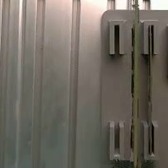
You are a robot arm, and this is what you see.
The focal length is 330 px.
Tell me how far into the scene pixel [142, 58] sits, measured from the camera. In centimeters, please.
36.3 cm
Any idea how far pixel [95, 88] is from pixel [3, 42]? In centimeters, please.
11.6 cm
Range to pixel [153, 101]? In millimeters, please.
367 mm
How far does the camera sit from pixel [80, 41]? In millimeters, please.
376 mm
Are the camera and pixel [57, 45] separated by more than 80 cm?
No
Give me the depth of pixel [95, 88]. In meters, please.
0.379 m
